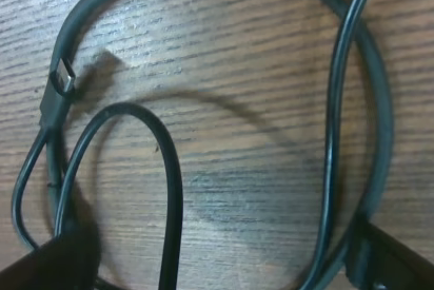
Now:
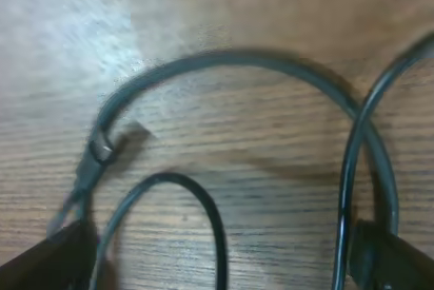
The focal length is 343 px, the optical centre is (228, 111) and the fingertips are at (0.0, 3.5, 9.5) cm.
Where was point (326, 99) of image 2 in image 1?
out of view
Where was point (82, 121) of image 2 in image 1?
[37, 49]
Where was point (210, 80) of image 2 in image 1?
out of view
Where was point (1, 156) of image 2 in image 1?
out of view
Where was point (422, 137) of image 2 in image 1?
[416, 27]
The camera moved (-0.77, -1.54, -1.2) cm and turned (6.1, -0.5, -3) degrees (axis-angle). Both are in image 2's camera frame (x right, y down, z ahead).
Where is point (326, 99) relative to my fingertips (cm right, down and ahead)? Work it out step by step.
In image 1: out of view, so can't triangulate
Depth ≈ 9.7 cm
Right of the camera = (x - centre x) · depth / focal length = (326 - 228) · 9.7 / 343 = 2.8 cm
Down from the camera = (y - centre y) · depth / focal length = (99 - 111) · 9.7 / 343 = -0.3 cm
From the fingertips = (right, down, depth) - fingertips = (2.8, -0.3, 9.7) - (0.0, 3.5, 9.5) = (2.8, -3.8, 0.2) cm
Would the fingertips close on that exact spot? no
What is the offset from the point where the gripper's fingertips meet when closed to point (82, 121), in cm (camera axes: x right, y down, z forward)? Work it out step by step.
In image 1: (37, 49)
Lens distortion: small
Without the rotation = (37, 49) rotated by (-6.1, 0.5, 3) degrees = (46, 77)
Shift in y = 77 - 121 = -44 px
Pixels from centre = 77 - 111 = -34 px
Depth = (focal length · move down - pixels from centre · move ahead) / shift = (343 · (-1.54) - (-34) · (-1.2)) / (-44) = (-528.22 - 40.8) / (-44) = -569.02 / (-44) = 12.9 cm
Right of the camera = (x - centre x) · depth / focal length = (82 - 228) · 12.9 / 343 = -5.5 cm
Down from the camera = (y - centre y) · depth / focal length = (121 - 111) · 12.9 / 343 = 0.4 cm
From the fingertips = (right, down, depth) - fingertips = (-5.5, 0.4, 12.9) - (0.0, 3.5, 9.5) = (-5.5, -3.1, 3.4) cm
Would the fingertips close on that exact spot? no
